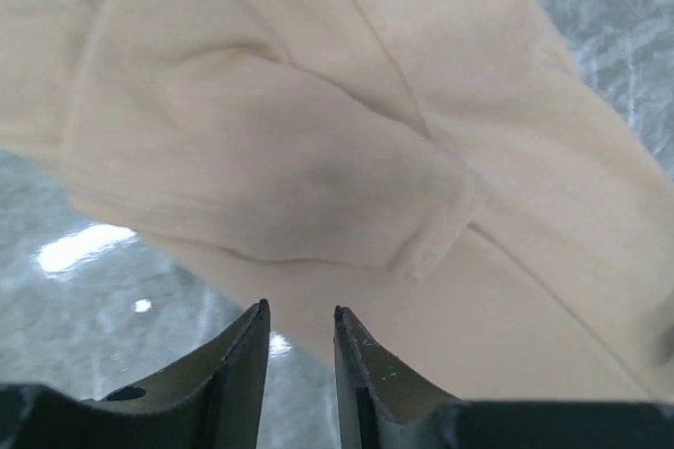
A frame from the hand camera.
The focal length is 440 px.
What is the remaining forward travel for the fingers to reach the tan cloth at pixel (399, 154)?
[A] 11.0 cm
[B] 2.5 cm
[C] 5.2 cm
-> A
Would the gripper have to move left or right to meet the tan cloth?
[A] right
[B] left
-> A
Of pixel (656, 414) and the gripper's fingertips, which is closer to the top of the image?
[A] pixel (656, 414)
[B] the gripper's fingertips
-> B
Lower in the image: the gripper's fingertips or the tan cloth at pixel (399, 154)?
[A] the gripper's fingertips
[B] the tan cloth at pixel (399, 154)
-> A
